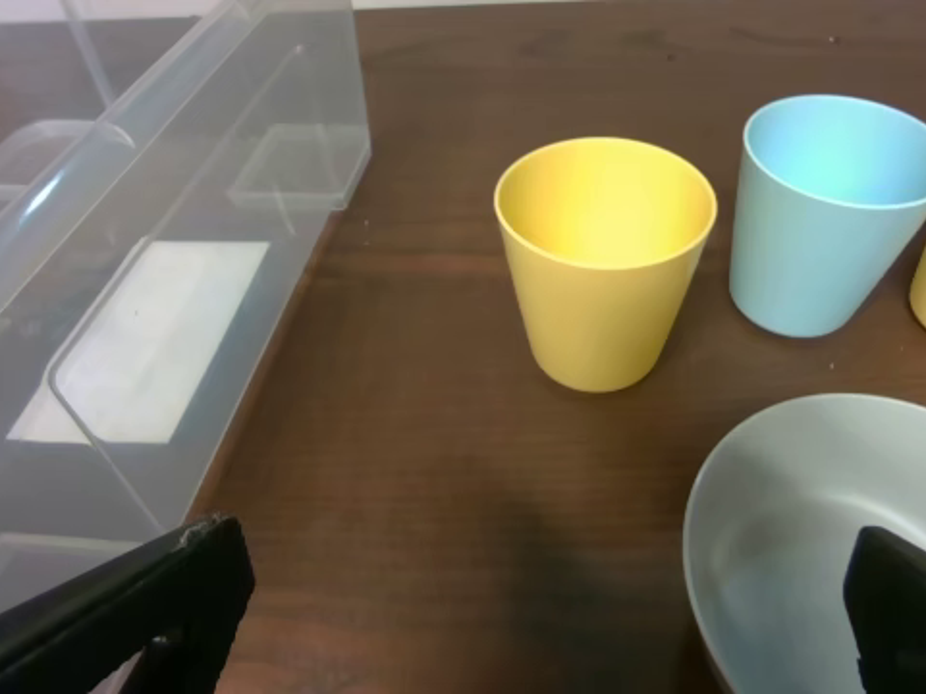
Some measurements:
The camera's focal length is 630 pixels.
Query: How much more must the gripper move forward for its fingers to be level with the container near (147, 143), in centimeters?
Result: 10.4 centimeters
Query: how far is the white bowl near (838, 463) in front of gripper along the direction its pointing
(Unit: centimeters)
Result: 10.9 centimeters
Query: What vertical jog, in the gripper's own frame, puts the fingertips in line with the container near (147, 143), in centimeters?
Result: up by 5.1 centimeters
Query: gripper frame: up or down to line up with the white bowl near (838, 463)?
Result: down
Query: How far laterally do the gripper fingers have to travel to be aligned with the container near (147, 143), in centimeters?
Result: left by 10.7 centimeters
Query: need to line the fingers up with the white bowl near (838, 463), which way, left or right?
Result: right
